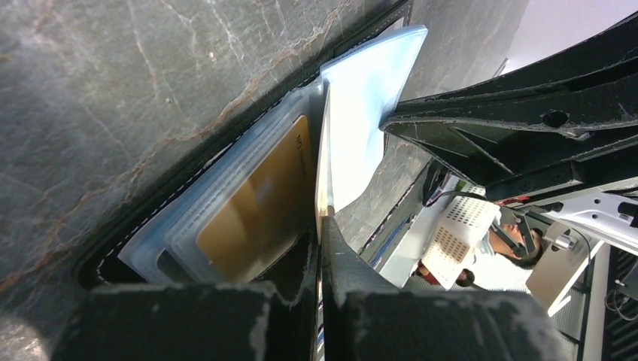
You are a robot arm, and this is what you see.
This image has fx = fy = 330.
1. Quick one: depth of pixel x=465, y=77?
359 millimetres
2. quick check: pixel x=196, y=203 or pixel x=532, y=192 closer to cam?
pixel x=196, y=203
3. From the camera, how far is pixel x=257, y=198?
102 millimetres
